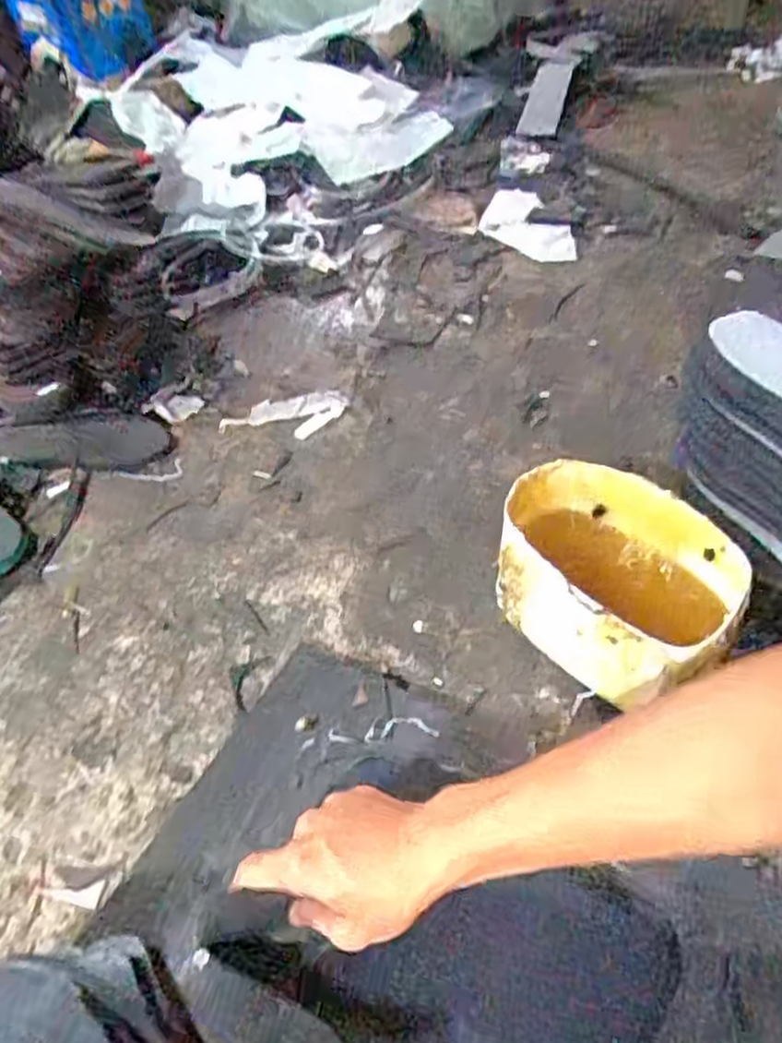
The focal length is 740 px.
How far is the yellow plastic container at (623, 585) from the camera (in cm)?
60.3
